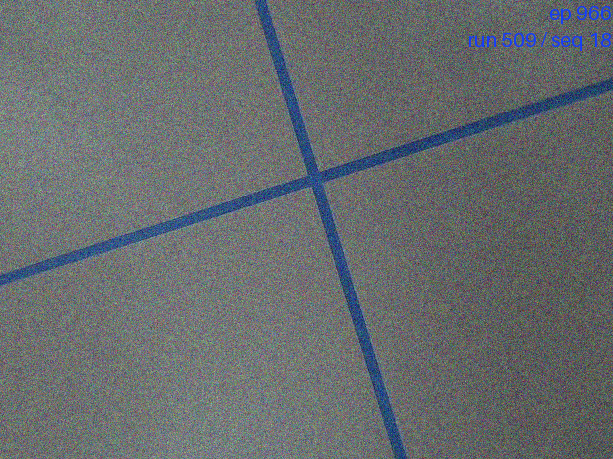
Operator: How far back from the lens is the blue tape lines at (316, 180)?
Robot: Approx. 39.2 centimeters
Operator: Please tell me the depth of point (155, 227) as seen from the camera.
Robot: Approx. 40.8 centimeters
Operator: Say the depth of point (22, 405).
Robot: Approx. 42.4 centimeters
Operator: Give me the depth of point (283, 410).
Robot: Approx. 39.7 centimeters
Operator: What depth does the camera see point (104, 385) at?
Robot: Approx. 41.5 centimeters
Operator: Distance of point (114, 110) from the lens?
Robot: Approx. 41.1 centimeters
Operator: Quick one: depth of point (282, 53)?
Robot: Approx. 39.4 centimeters
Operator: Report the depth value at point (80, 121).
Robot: Approx. 41.5 centimeters
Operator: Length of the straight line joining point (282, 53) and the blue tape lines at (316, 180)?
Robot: Approx. 11.7 centimeters
